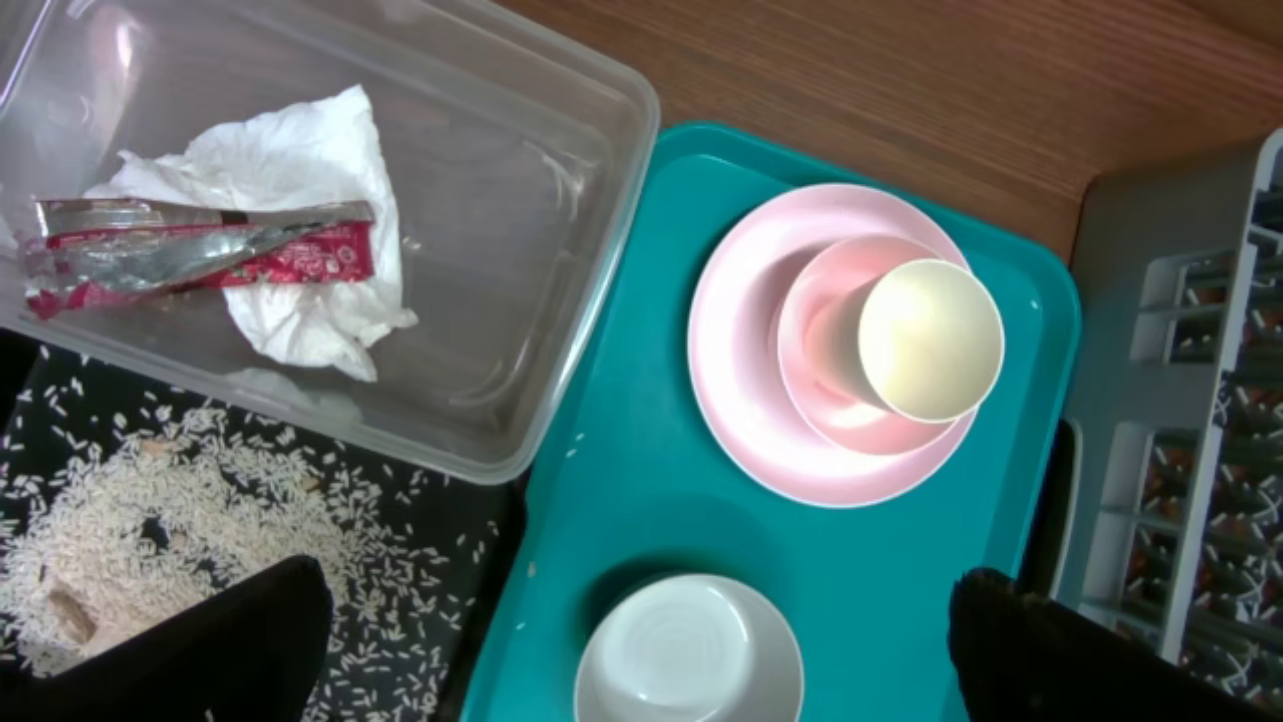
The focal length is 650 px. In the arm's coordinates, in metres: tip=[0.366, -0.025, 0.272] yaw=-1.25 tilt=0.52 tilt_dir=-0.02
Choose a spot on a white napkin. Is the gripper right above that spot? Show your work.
White napkin: pixel (295, 159)
Where the gripper would land: (551, 437)
Error right in the image: about -0.129 m
Error up in the image: about 0.140 m
Image right, in the arm's axes = (cos(yaw), sin(yaw)) = (cos(-1.25), sin(-1.25)) = (0.315, -0.949)
Image up, in the arm's axes = (-sin(yaw), cos(yaw)) = (0.949, 0.315)
Move = error right * image right + error up * image up = -0.129 * (0.315, -0.949) + 0.140 * (0.949, 0.315) = (0.092, 0.167) m
Target = tip + move = (0.366, -0.025) + (0.092, 0.167) = (0.458, 0.142) m
Length of the move = sqrt(0.092^2 + 0.167^2) = 0.191 m
Lined up (within 0.02 m)? 0.191 >= 0.02, so no
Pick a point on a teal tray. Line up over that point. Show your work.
Teal tray: pixel (648, 508)
Where the gripper would land: (551, 437)
Error right in the image: about 0.056 m
Error up in the image: about -0.041 m
Image right, in the arm's axes = (cos(yaw), sin(yaw)) = (cos(-1.25), sin(-1.25)) = (0.315, -0.949)
Image up, in the arm's axes = (-sin(yaw), cos(yaw)) = (0.949, 0.315)
Move = error right * image right + error up * image up = 0.056 * (0.315, -0.949) + (-0.041) * (0.949, 0.315) = (-0.021, -0.066) m
Target = tip + move = (0.366, -0.025) + (-0.021, -0.066) = (0.345, -0.091) m
Length of the move = sqrt((-0.021)^2 + (-0.066)^2) = 0.069 m
Lined up to begin with (within 0.02 m)? 0.069 >= 0.02, so no
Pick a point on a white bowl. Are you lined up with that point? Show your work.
White bowl: pixel (692, 654)
Where the gripper would land: (551, 437)
Error right in the image: about 0.082 m
Error up in the image: about -0.125 m
Image right, in the arm's axes = (cos(yaw), sin(yaw)) = (cos(-1.25), sin(-1.25)) = (0.315, -0.949)
Image up, in the arm's axes = (-sin(yaw), cos(yaw)) = (0.949, 0.315)
Move = error right * image right + error up * image up = 0.082 * (0.315, -0.949) + (-0.125) * (0.949, 0.315) = (-0.093, -0.117) m
Target = tip + move = (0.366, -0.025) + (-0.093, -0.117) = (0.273, -0.142) m
Length of the move = sqrt((-0.093)^2 + (-0.117)^2) = 0.149 m
Lined up (within 0.02 m)? 0.149 >= 0.02, so no
